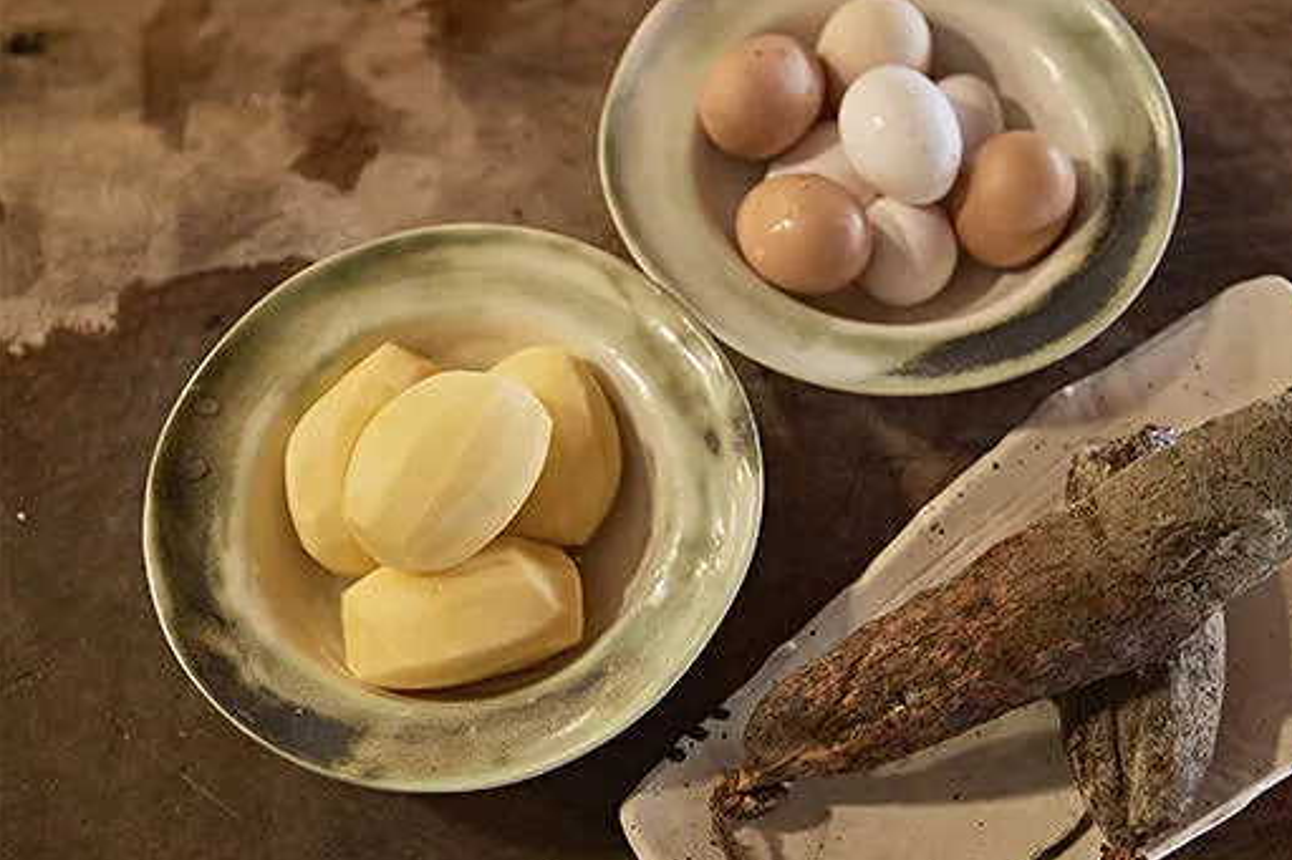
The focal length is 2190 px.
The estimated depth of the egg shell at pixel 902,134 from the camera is 89 centimetres.
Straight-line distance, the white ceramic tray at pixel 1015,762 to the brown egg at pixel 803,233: 23 centimetres.
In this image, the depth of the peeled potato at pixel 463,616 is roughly 80 centimetres.
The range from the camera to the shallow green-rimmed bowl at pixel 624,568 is 85 centimetres.
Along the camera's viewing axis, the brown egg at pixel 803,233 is 88 centimetres out.
